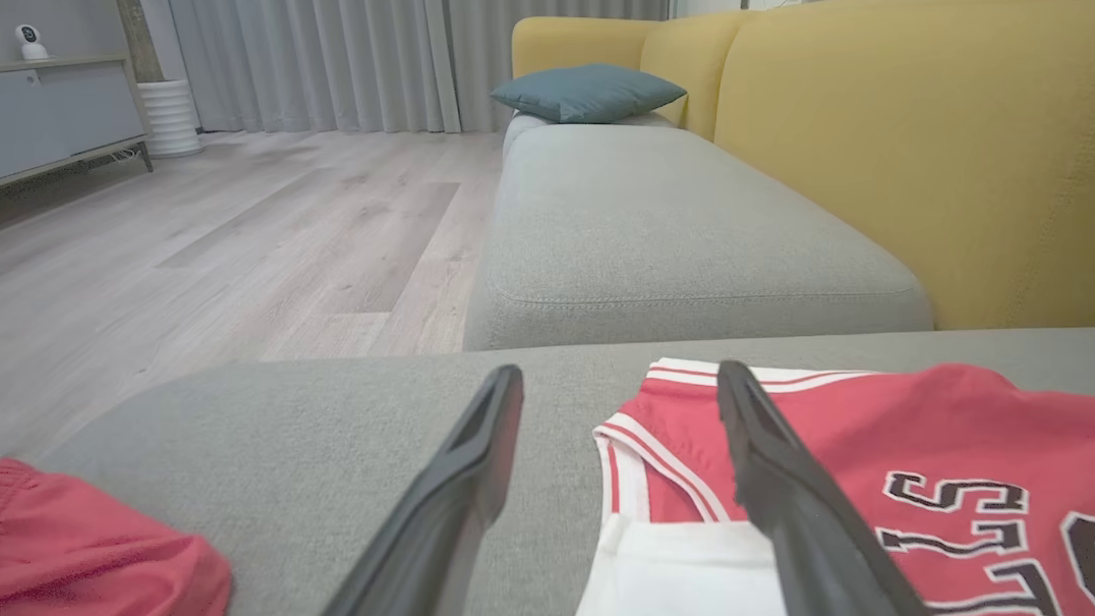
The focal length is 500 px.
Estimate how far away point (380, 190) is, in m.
2.089
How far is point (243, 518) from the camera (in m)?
0.229
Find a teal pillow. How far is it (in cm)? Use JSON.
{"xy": [596, 93], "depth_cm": 151.1}
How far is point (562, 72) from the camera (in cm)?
166.9
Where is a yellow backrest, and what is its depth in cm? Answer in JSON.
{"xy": [1017, 121], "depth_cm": 52.7}
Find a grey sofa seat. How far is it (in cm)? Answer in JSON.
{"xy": [654, 245], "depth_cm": 60.0}
